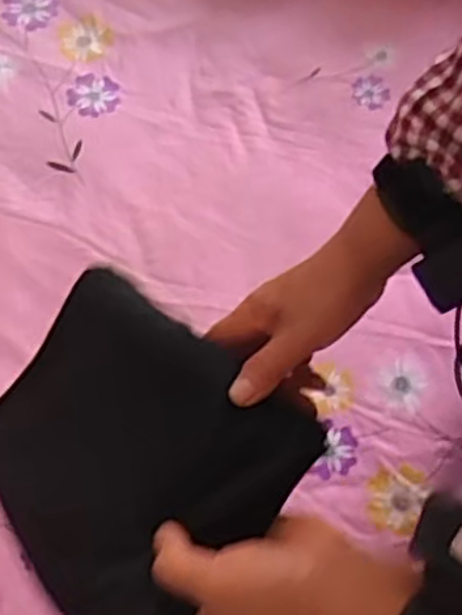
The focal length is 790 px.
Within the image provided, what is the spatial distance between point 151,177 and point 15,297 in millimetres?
195

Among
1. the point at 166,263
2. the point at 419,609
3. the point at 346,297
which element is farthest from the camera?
the point at 166,263

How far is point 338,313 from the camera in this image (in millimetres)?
475

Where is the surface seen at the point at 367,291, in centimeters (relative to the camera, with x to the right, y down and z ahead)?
(8.5, -1.0, 48.5)

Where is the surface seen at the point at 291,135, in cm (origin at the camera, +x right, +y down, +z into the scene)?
(7.0, -20.0, 89.6)

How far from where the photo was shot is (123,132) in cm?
89.8

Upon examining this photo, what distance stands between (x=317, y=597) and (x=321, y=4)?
0.713 m

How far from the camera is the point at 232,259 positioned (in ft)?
2.839

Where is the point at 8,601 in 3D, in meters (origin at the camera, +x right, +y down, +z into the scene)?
(-0.204, 0.268, 0.777)

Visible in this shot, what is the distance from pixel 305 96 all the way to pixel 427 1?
0.192 metres

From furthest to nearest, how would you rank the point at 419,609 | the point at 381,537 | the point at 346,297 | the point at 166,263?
the point at 166,263, the point at 381,537, the point at 346,297, the point at 419,609

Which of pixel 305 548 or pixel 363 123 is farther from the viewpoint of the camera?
pixel 363 123

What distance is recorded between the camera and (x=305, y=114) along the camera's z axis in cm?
90.2

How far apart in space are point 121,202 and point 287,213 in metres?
0.185

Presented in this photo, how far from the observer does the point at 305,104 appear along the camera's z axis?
90.3 centimetres

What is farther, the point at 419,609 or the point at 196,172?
the point at 196,172

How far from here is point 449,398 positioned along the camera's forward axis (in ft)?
2.629

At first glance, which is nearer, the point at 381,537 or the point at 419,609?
the point at 419,609

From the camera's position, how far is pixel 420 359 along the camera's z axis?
0.818 meters

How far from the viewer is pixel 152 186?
878mm

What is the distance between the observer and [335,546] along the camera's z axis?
444 mm

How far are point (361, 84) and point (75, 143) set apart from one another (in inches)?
13.38

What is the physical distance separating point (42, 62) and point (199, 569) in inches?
27.11
